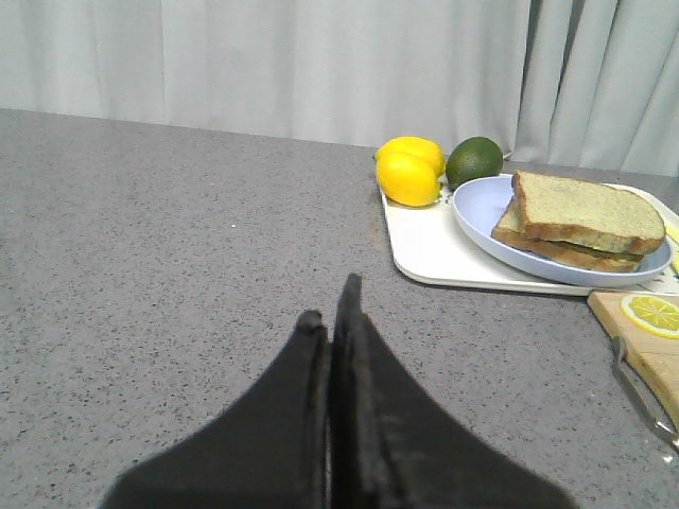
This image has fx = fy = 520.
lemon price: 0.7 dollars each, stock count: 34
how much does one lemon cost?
0.7 dollars
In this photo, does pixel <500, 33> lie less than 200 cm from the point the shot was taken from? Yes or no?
yes
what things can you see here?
there's a sandwich on a plate, a white board, two yellow lemons, a dark green fruit, a wooden board with a lemon slice, and a metal utensil on a grey speckled counter.
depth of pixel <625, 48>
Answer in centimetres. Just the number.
73
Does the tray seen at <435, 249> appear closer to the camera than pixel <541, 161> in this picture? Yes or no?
yes
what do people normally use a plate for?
it's used for holding and serving food.
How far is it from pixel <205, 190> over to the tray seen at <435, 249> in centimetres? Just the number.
28
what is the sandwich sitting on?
the sandwich is on a light blue plate.
